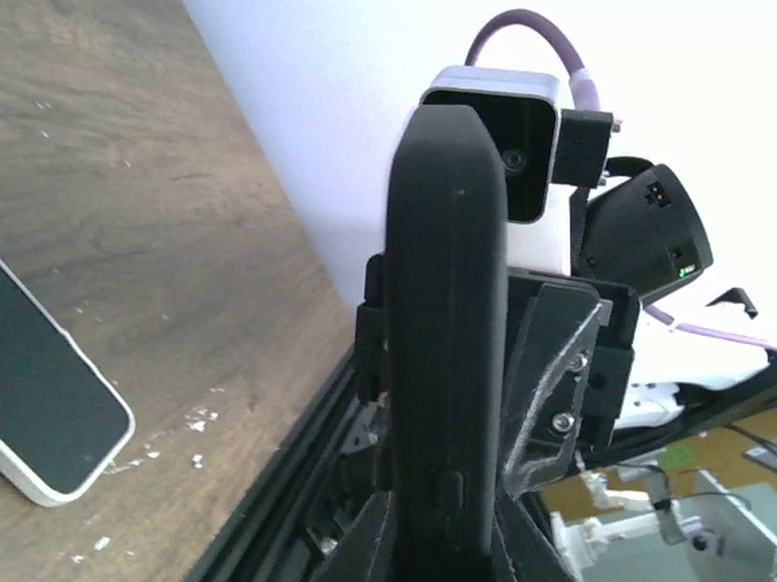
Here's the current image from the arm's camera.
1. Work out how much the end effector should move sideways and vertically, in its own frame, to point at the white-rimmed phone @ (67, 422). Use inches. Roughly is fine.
left 8 / down 4
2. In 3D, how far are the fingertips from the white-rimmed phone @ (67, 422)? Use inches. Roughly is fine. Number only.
11
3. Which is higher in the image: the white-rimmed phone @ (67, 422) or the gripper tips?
the white-rimmed phone @ (67, 422)
